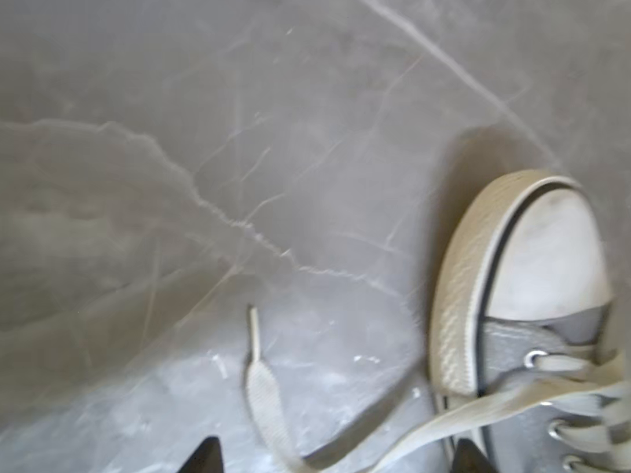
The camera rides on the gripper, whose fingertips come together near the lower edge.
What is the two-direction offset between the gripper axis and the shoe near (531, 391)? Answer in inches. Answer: 3.1 right; 1.3 down
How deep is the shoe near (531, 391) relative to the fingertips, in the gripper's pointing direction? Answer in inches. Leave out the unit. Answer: 2.0
